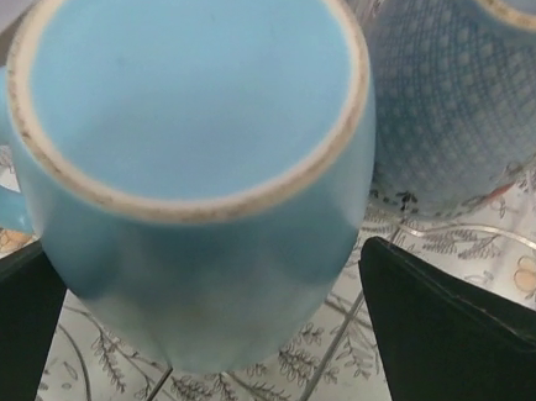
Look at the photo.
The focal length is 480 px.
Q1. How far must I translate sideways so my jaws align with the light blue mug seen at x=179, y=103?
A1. 3 mm to the left

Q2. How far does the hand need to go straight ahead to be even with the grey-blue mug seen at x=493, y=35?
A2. 10 mm

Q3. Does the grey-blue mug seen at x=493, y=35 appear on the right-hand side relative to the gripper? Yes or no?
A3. yes

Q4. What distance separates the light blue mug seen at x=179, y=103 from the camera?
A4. 79 mm

